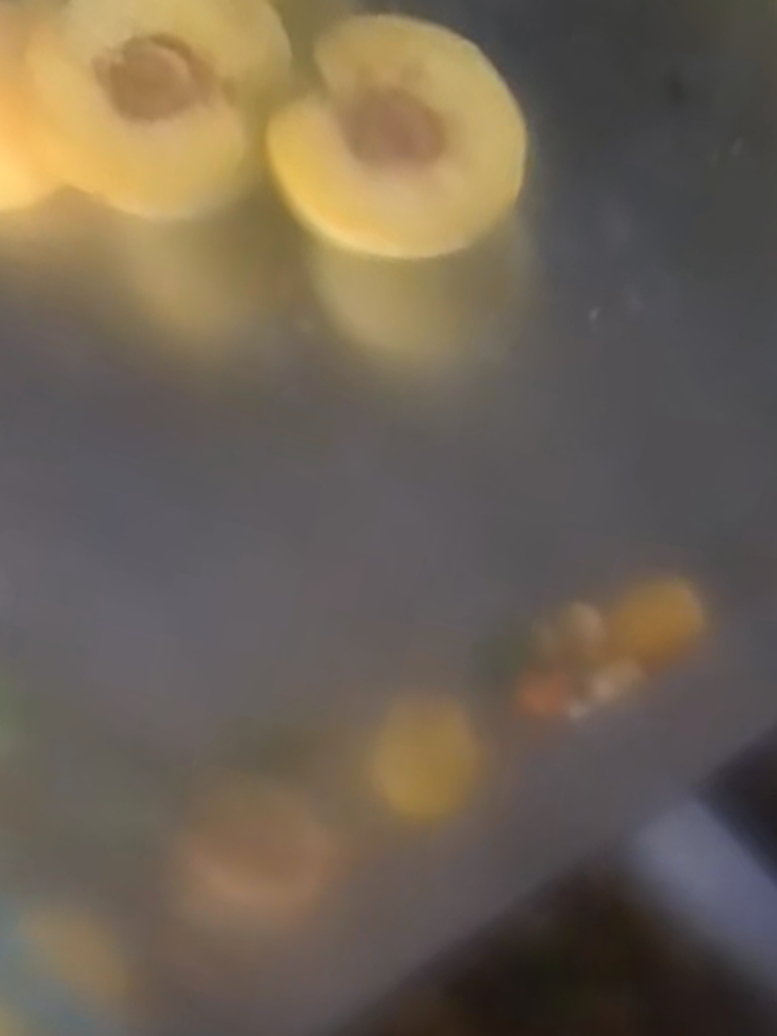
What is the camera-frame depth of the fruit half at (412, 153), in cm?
33.8
